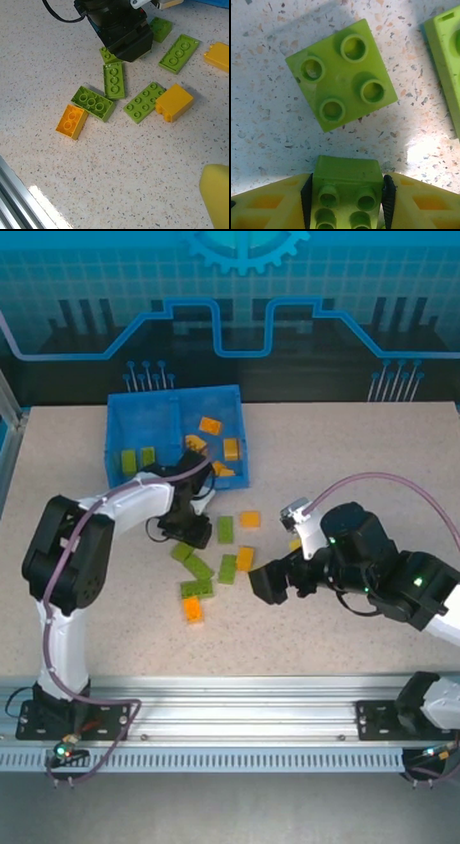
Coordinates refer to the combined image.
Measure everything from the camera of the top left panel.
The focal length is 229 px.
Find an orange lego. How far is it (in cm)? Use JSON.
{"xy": [72, 120], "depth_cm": 35.6}
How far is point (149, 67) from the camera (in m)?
0.37
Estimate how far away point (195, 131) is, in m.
0.31
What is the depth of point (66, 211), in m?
0.32
